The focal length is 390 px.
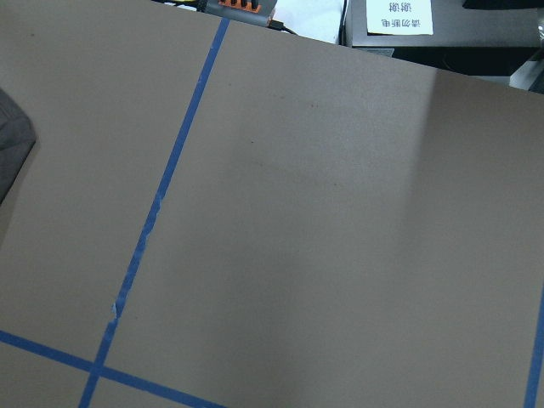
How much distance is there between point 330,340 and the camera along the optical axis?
1.252 feet

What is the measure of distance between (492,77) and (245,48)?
335 millimetres

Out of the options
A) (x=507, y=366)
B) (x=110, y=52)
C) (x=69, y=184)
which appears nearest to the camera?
(x=507, y=366)

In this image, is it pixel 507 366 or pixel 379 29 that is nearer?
pixel 507 366

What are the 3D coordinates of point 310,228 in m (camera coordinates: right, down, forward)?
(0.039, 0.026, 0.405)

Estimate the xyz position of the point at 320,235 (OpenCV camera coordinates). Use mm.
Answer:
(48, 33, 403)

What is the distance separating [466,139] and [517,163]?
0.187 ft

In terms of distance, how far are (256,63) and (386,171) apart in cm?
18.9

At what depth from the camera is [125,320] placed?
0.392 metres

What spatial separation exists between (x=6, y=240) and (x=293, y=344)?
0.318 meters

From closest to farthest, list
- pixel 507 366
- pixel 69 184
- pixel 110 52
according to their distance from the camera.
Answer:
pixel 507 366 → pixel 69 184 → pixel 110 52

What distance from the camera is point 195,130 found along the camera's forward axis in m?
0.431

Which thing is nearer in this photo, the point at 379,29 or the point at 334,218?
the point at 334,218

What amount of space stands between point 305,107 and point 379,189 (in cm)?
12.0

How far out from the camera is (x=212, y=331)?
387mm

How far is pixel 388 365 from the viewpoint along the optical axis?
375mm

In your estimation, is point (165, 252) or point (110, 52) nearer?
point (165, 252)

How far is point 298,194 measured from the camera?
413 millimetres

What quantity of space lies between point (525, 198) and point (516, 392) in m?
0.189

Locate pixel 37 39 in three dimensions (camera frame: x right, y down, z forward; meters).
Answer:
(-0.278, -0.193, 0.462)

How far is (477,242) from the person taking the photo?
39.6 centimetres

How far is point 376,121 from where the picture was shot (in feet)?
1.398

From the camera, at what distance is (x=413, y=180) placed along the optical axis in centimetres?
41.1
